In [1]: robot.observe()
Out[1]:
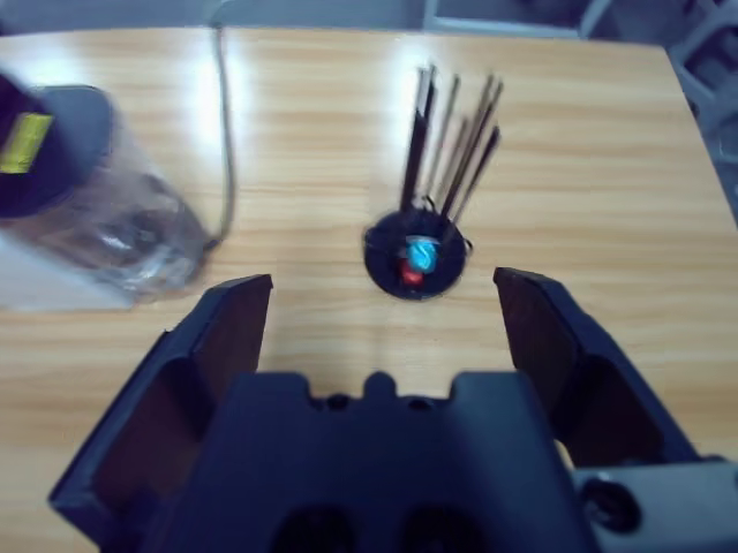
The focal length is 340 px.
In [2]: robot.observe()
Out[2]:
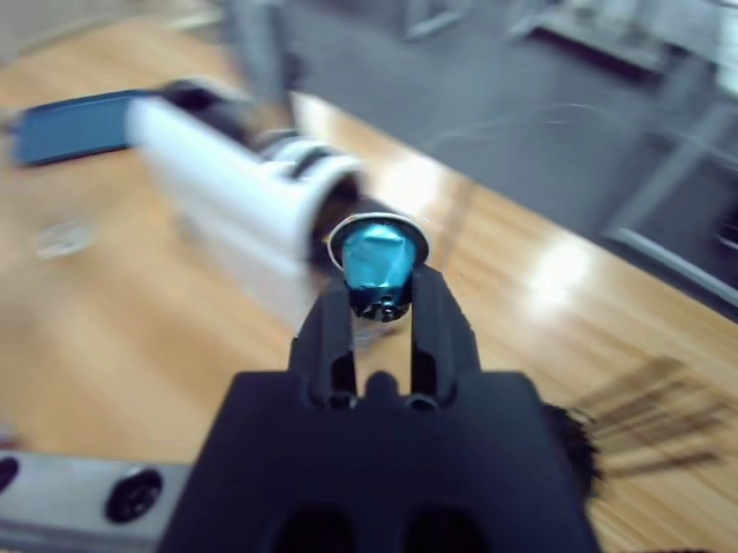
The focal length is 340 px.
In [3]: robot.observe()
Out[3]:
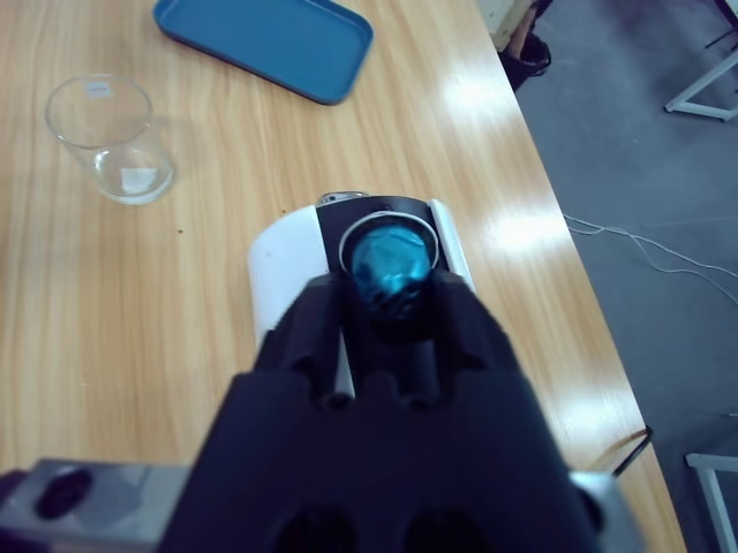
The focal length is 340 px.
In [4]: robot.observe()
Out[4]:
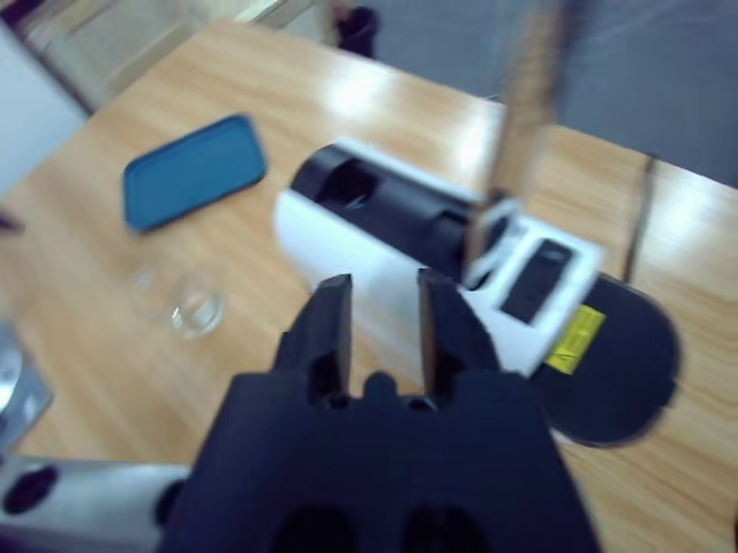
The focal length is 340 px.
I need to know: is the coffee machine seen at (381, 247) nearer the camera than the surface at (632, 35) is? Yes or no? Yes
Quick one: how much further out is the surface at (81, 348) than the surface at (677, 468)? Roughly 15.5 cm
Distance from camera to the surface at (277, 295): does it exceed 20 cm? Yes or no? Yes
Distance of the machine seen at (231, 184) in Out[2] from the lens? Roughly 28.1 cm
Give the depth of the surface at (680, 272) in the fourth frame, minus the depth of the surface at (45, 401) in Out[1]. 7.2 cm
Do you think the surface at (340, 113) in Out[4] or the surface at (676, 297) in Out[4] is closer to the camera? The surface at (676, 297) in Out[4]
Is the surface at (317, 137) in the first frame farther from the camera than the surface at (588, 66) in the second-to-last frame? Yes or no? No
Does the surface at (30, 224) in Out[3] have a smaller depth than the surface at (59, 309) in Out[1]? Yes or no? Yes
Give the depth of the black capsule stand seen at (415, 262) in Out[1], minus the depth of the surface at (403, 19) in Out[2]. -245.7 cm
